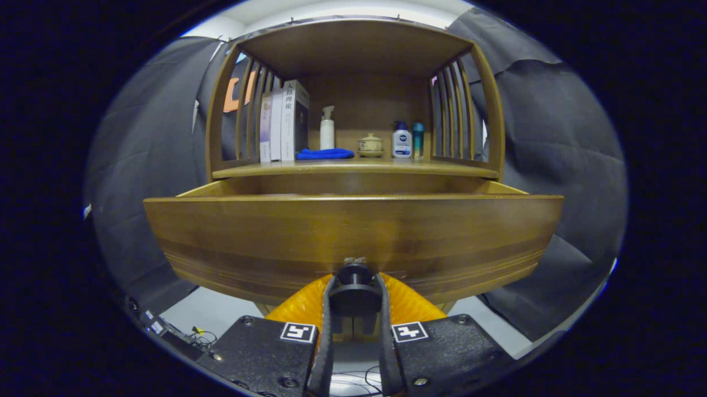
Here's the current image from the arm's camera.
Operator: What depth would a depth sensor at the camera report for the point at (427, 166), in cm? Leave out the unit.
Robot: 28.1
Operator: Point to a white pump bottle, then give the depth in cm.
Robot: (328, 129), 53.2 cm
Operator: Is a white lotion bottle in the frame?
Robot: Yes
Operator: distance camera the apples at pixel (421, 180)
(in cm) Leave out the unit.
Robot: Not in the image
